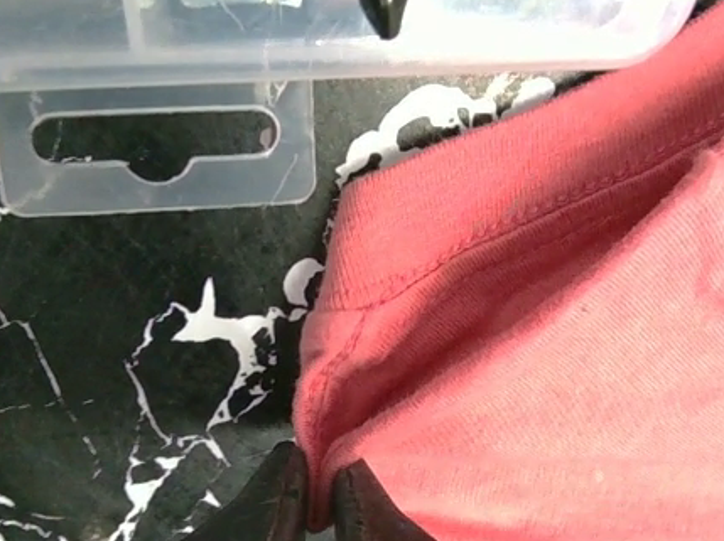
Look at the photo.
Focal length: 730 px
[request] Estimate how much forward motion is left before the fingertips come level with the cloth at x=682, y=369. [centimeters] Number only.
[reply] 1.7
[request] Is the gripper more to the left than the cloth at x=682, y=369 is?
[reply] Yep.
